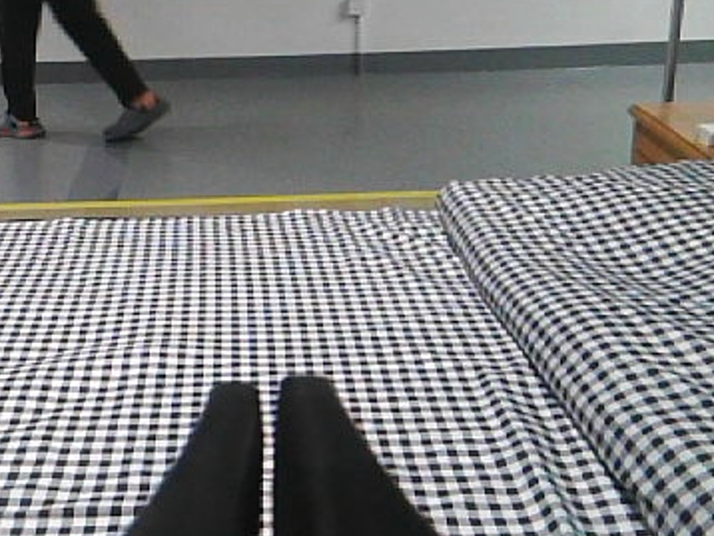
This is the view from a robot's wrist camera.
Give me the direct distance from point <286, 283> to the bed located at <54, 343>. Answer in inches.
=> About 12.3 in
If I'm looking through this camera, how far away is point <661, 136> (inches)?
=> About 81.0 in
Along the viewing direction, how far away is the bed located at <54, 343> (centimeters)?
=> About 114.7 cm
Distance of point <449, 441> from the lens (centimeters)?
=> About 97.3 cm
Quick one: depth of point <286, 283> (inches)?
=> About 51.3 in
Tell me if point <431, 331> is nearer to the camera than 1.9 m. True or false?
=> True
